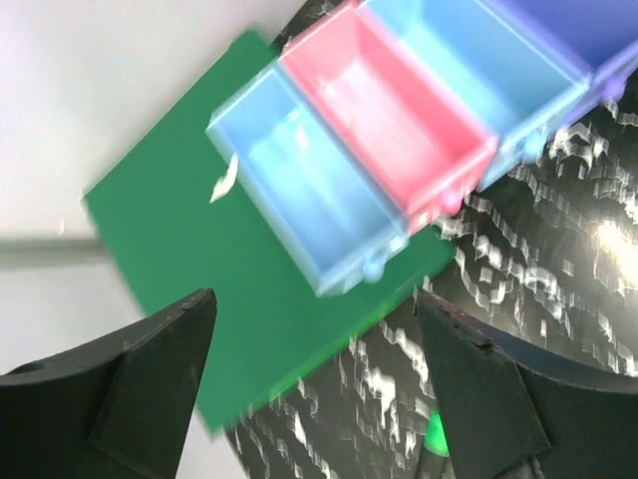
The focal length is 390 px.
### When the gripper slides sideways to push the green binder, which side of the gripper leads, right or left, from the camera's view?
left

### If the camera wanted to lean toward the pink bin at pixel 417,140, which way would it lean, left or right?
right

### To tow the pink bin at pixel 417,140 further from the centre of the photo, which side of it should the rope be tied to, left or right?
right

### If this photo were rotated a quarter turn clockwise, which part would the green binder end up in, top or bottom?
top

